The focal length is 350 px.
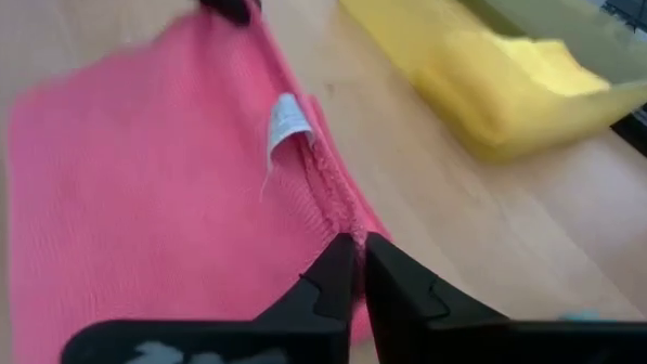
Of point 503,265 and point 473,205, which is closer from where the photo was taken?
point 503,265

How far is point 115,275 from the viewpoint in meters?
0.14

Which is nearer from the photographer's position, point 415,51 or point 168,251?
point 168,251

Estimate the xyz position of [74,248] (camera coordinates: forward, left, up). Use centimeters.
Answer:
(14.4, 10.3, -2.8)

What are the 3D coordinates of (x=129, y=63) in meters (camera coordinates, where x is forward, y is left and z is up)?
(0.211, 0.117, 0.071)

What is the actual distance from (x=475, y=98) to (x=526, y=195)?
0.245 feet

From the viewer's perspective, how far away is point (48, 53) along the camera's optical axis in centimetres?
21.0

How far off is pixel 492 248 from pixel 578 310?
5.4 cm

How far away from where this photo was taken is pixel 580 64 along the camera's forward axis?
1.058 feet

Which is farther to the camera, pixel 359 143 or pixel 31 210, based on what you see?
pixel 359 143

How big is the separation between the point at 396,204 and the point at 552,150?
0.539 feet

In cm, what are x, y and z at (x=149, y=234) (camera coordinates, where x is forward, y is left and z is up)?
(15.5, 7.7, -2.3)

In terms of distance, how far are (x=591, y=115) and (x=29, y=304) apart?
1.077 ft

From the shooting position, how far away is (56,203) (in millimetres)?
153

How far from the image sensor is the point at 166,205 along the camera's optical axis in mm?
164

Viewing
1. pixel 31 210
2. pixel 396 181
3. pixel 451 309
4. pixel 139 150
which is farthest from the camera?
pixel 396 181

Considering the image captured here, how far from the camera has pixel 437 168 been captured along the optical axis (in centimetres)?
23.2

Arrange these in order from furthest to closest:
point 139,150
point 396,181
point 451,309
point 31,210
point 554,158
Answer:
point 554,158
point 396,181
point 139,150
point 31,210
point 451,309

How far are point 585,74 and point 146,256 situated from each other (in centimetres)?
34.9

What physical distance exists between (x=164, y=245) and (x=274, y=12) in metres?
0.23

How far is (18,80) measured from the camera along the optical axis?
0.19 m

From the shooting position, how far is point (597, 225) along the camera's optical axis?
23.8 centimetres

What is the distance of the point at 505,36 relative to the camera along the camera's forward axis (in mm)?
389
